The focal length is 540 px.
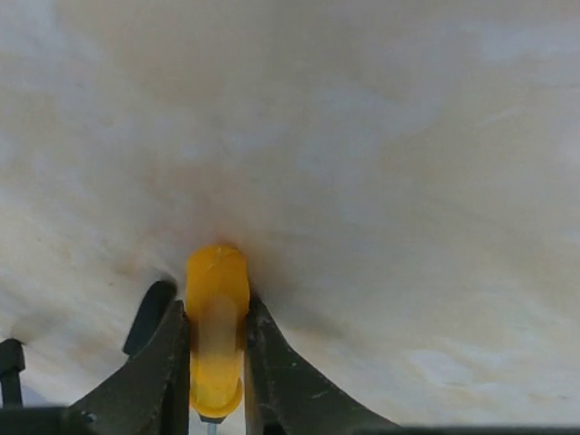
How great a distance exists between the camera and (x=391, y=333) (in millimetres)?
135

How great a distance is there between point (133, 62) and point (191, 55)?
13 mm

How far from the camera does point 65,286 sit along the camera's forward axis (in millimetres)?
190

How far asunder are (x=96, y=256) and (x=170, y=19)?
9.5cm

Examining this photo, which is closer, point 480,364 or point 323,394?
point 323,394

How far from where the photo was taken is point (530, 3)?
7.1 centimetres

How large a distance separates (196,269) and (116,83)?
0.161 feet

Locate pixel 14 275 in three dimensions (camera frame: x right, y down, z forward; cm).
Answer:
(-11.1, 2.3, 20.3)

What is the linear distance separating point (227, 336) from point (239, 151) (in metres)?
0.055

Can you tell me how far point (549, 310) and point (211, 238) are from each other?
74mm

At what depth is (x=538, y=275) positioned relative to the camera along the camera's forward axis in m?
0.104

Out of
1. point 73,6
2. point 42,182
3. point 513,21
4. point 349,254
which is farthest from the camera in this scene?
point 42,182

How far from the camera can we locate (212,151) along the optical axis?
0.109 meters

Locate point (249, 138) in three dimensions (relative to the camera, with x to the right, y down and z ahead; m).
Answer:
(-0.008, -0.015, 0.104)

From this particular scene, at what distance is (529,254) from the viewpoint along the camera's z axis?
101mm

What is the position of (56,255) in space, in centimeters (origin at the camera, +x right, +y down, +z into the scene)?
(-7.9, 1.3, 17.3)

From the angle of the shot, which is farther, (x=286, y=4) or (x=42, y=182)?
(x=42, y=182)

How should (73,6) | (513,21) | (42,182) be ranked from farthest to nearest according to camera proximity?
(42,182)
(73,6)
(513,21)

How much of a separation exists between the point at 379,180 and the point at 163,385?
0.053 meters

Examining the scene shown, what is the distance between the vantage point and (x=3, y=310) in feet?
0.795

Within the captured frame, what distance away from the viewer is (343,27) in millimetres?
81

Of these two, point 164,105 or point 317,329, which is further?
point 317,329

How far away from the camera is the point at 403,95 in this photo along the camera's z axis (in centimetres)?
8.6
